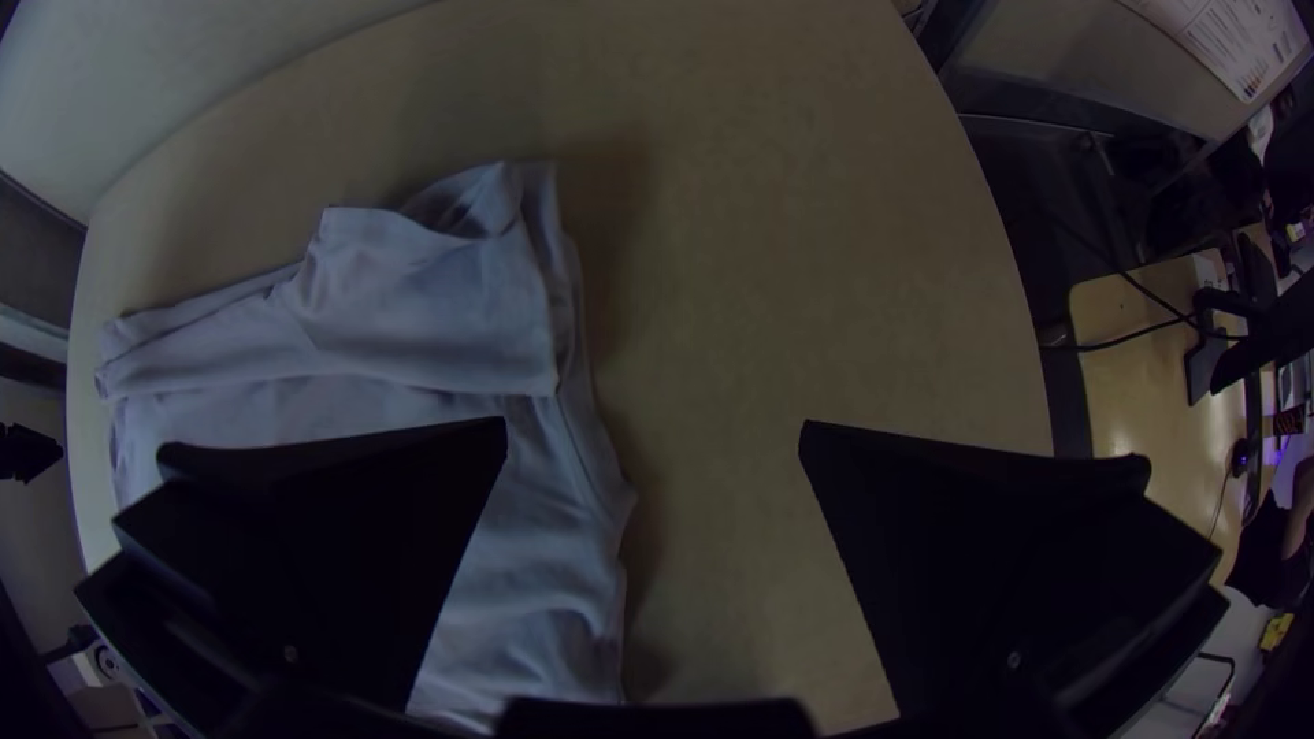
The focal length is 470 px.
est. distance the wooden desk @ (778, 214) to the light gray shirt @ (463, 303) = 0.193 m
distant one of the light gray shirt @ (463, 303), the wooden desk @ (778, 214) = The wooden desk
